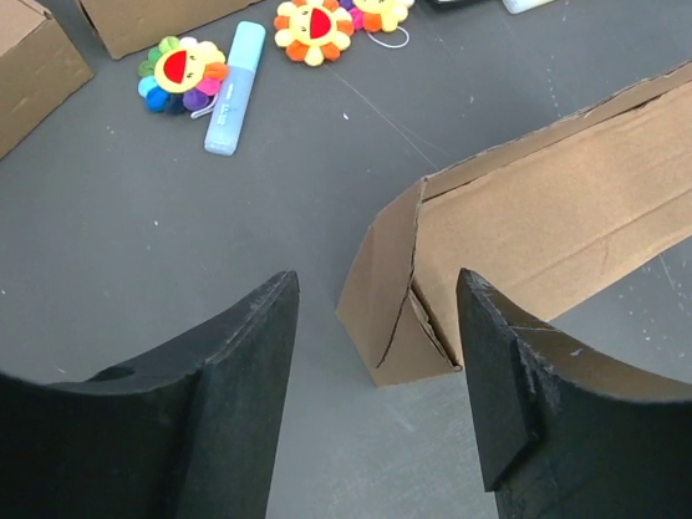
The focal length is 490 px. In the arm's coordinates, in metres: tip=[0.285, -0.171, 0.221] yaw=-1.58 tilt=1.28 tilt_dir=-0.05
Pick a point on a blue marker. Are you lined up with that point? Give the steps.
Blue marker: at (223, 133)
Spot straight below the gripper: (339, 363)
Gap right in the picture ≈ -0.095 m
Gap up in the picture ≈ 0.163 m
Picture right, in the arm's axes = (cos(yaw), sin(yaw)) = (cos(-1.58), sin(-1.58)) = (-0.009, -1.000)
Picture up, in the arm's axes = (-sin(yaw), cos(yaw)) = (1.000, -0.009)
Move = gap right × picture right + gap up × picture up = -0.095 × (-0.009, -1.000) + 0.163 × (1.000, -0.009) = (0.164, 0.094) m
Goal = tip + move = (0.285, -0.171) + (0.164, 0.094) = (0.449, -0.077) m
Distance to move = √(0.164² + 0.094²) = 0.189 m
Lined up (within 0.02 m)? 0.189 ≥ 0.02, so no
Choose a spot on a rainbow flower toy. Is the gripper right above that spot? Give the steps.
Rainbow flower toy: at (184, 71)
Spot straight below the gripper: (339, 363)
Gap right in the picture ≈ -0.128 m
Gap up in the picture ≈ 0.212 m
Picture right, in the arm's axes = (cos(yaw), sin(yaw)) = (cos(-1.58), sin(-1.58)) = (-0.009, -1.000)
Picture up, in the arm's axes = (-sin(yaw), cos(yaw)) = (1.000, -0.009)
Move = gap right × picture right + gap up × picture up = -0.128 × (-0.009, -1.000) + 0.212 × (1.000, -0.009) = (0.213, 0.126) m
Goal = tip + move = (0.285, -0.171) + (0.213, 0.126) = (0.498, -0.045) m
Distance to move = √(0.213² + 0.126²) = 0.247 m
Lined up (within 0.02 m)? 0.247 ≥ 0.02, so no
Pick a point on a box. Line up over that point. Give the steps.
Box: at (558, 210)
Spot straight below the gripper: (339, 363)
Gap right in the picture ≈ 0.074 m
Gap up in the picture ≈ 0.038 m
Picture right, in the arm's axes = (cos(yaw), sin(yaw)) = (cos(-1.58), sin(-1.58)) = (-0.009, -1.000)
Picture up, in the arm's axes = (-sin(yaw), cos(yaw)) = (1.000, -0.009)
Move = gap right × picture right + gap up × picture up = 0.074 × (-0.009, -1.000) + 0.038 × (1.000, -0.009) = (0.037, -0.074) m
Goal = tip + move = (0.285, -0.171) + (0.037, -0.074) = (0.322, -0.245) m
Distance to move = √(0.037² + (-0.074)²) = 0.083 m
Lined up to begin with (within 0.02 m)? 0.083 ≥ 0.02, so no
